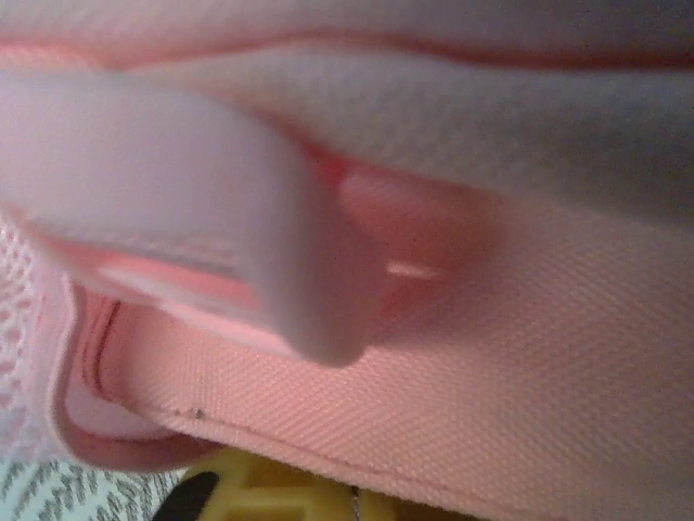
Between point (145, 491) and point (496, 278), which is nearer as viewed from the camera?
point (496, 278)

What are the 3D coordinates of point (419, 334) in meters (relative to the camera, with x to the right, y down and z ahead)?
(0.011, 0.012, 0.067)

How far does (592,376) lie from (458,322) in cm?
2.0

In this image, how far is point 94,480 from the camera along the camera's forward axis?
0.127 metres

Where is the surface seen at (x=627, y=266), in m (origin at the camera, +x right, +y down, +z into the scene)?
(0.041, 0.001, 0.062)

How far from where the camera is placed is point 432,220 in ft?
0.224

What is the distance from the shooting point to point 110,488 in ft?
0.406

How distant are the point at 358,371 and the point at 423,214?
0.027 metres

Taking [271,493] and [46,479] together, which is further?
[46,479]

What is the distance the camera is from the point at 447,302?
0.067 meters

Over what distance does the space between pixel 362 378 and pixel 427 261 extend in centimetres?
2.1

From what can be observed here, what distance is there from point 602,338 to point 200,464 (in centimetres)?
6.5

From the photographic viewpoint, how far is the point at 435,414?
6.2 centimetres

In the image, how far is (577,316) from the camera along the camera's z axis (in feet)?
0.204

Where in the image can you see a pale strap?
[218, 195]

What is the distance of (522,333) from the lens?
6.3 cm

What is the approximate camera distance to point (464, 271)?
6.7 centimetres

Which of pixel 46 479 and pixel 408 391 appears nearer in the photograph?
pixel 408 391
